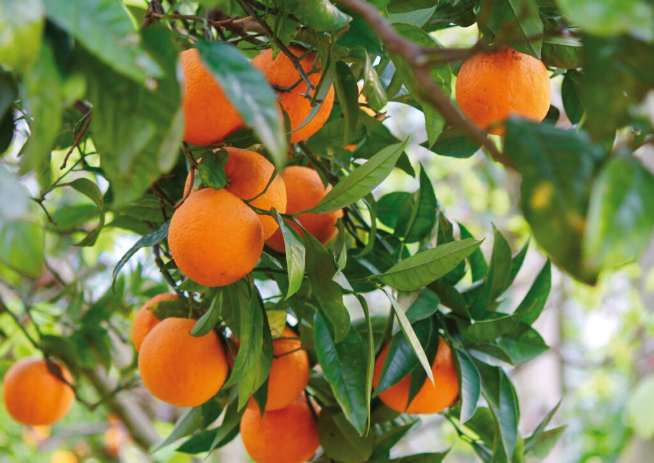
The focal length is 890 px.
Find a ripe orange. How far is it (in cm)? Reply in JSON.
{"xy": [253, 183], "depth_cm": 69.5}
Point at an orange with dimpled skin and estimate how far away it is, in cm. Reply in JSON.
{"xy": [502, 88], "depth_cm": 70.3}
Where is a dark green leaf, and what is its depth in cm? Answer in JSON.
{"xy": [554, 187], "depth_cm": 45.0}
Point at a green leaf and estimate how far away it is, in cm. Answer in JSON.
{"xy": [135, 119], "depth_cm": 48.3}
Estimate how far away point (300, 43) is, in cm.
72.2
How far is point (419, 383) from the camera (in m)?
0.792
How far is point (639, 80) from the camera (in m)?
0.455
